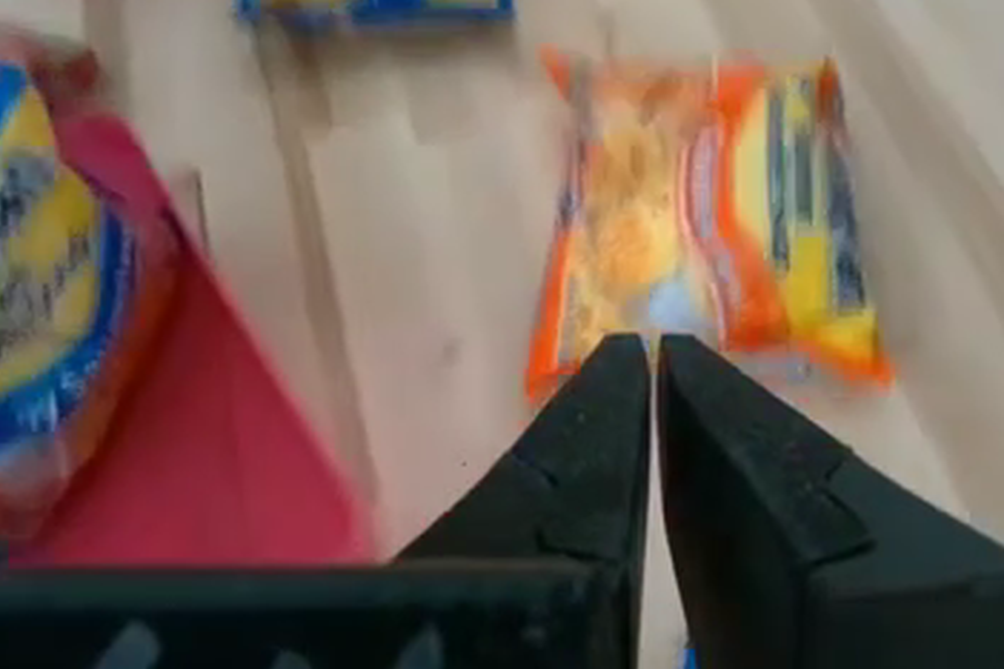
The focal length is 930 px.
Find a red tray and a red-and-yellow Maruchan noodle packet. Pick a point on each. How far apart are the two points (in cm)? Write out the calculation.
Red tray: at (210, 490), depth ~ 30.8 cm
Red-and-yellow Maruchan noodle packet: at (707, 215), depth ~ 30.8 cm
Gap in the image plane ~ 18.9 cm
Depth gap = 30.8 - 30.8 = 0.0 cm
Total distance = sqrt(gap in the image plane**2 + depth gap**2) = sqrt(18.9**2 + 0.0**2) = 18.9 cm
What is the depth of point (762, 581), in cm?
6.5
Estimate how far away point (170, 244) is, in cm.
31.0
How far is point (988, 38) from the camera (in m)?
0.393
